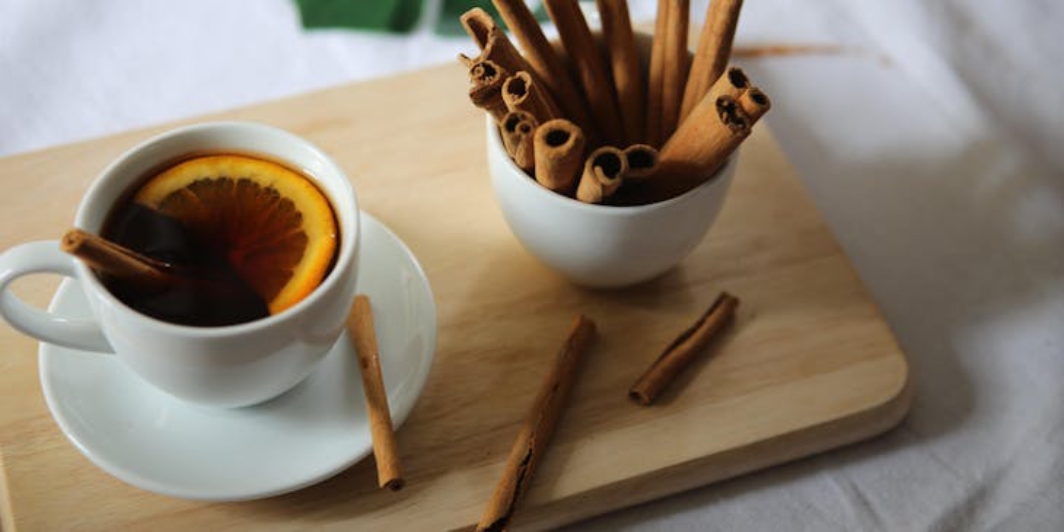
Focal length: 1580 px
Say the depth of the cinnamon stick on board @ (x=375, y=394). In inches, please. About 21.7 in.
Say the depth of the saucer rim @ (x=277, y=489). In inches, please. About 21.0 in.
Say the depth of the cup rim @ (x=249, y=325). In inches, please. About 19.9 in.
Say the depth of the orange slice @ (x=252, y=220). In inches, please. About 21.5 in.
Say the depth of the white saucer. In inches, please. About 21.7 in.
